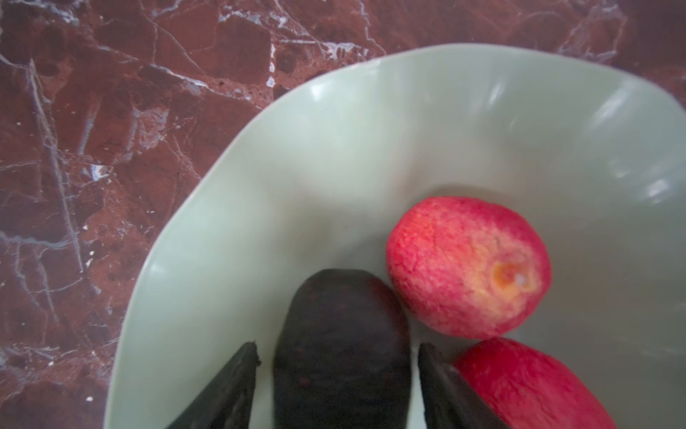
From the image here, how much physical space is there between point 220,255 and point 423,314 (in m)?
0.08

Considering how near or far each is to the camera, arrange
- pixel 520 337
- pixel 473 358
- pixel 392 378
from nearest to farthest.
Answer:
pixel 392 378, pixel 473 358, pixel 520 337

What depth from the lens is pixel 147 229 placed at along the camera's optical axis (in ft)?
0.48

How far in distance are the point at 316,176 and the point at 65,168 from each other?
0.17 metres

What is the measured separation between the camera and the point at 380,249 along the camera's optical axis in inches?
5.15

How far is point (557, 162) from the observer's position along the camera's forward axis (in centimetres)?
9.5

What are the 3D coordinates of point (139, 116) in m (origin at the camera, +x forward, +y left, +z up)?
(0.155, 0.125, 0.059)

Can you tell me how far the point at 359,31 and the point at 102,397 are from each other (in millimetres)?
255

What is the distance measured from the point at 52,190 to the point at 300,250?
168 mm

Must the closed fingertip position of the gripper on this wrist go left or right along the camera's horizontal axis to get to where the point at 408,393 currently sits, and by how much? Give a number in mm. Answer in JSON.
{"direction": "right", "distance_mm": 27}

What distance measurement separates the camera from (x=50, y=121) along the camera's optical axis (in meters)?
0.16

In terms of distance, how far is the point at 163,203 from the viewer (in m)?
0.15

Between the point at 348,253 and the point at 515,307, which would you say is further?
the point at 348,253

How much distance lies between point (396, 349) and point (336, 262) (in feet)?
0.18

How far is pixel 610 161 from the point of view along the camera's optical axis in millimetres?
89

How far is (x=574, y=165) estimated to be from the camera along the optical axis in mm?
94

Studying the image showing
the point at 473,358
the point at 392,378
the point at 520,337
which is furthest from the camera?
the point at 520,337

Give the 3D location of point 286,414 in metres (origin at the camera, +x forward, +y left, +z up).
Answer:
(0.077, 0.015, -0.059)

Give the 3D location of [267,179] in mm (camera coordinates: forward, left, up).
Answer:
(90, 25, 12)

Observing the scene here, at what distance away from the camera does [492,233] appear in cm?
8.4

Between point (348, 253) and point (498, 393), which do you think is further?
point (348, 253)

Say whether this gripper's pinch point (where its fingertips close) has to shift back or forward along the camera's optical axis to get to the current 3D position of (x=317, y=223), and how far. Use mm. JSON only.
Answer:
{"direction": "forward", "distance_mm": 22}

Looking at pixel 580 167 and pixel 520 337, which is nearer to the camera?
pixel 580 167

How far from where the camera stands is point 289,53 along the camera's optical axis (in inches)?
6.10

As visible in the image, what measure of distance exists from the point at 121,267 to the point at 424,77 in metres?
0.19

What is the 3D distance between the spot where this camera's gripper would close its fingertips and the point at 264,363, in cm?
3.8

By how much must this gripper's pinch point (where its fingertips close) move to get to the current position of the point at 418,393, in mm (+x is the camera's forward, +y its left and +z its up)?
(28, -43, -34)
